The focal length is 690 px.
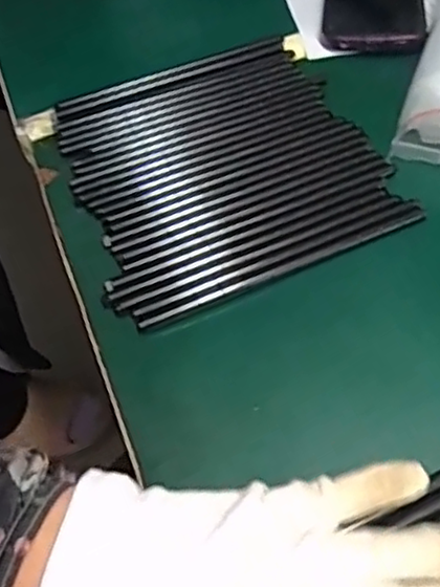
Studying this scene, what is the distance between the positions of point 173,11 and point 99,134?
0.255 meters

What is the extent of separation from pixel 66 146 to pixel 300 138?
155mm

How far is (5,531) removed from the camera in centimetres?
26.8

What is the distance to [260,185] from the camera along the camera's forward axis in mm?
420

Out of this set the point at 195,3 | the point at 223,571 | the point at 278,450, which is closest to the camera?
the point at 223,571

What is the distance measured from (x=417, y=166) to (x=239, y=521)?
9.54 inches

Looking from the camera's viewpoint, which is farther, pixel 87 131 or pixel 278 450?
pixel 87 131

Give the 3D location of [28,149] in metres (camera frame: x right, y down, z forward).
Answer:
(-0.130, -0.100, 0.481)

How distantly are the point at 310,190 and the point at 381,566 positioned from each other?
0.217m

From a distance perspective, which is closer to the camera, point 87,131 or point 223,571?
point 223,571

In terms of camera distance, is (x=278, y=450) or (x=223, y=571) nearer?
(x=223, y=571)

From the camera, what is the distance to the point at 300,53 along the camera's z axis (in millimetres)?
505

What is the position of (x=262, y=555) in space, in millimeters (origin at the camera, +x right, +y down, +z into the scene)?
(17, 96, 275)

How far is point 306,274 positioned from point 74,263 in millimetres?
130

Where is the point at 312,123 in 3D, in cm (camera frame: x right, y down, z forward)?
(6.2, -11.4, 44.8)

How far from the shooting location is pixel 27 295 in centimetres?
109.7

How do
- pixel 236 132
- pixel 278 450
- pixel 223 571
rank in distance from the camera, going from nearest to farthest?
pixel 223 571
pixel 278 450
pixel 236 132

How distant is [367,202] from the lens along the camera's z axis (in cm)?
40.4

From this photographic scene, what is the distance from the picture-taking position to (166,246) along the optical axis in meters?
0.400

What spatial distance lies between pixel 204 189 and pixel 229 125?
0.056m

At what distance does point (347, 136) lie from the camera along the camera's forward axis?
0.434 meters

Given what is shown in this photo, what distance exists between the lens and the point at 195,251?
1.287ft

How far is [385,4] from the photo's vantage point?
0.954m
